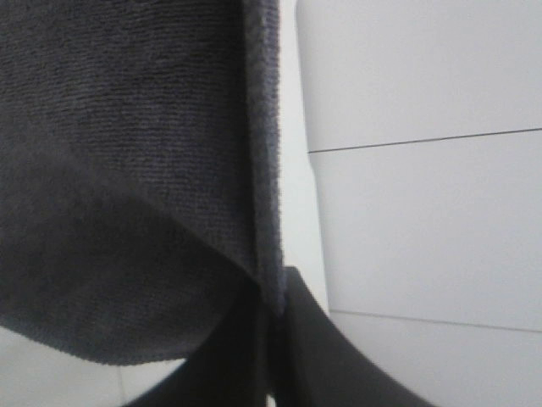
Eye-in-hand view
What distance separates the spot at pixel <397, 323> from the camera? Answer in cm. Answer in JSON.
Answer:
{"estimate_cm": 86.6}
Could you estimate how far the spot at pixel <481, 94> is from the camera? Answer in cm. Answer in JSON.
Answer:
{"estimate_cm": 68.1}
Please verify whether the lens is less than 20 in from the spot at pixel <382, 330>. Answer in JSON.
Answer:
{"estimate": false}
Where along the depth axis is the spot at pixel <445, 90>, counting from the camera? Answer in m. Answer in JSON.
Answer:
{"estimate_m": 0.708}
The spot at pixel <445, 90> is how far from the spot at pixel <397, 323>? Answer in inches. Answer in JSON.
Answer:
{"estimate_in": 18.3}
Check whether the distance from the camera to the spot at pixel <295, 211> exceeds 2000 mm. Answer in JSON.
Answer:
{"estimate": false}
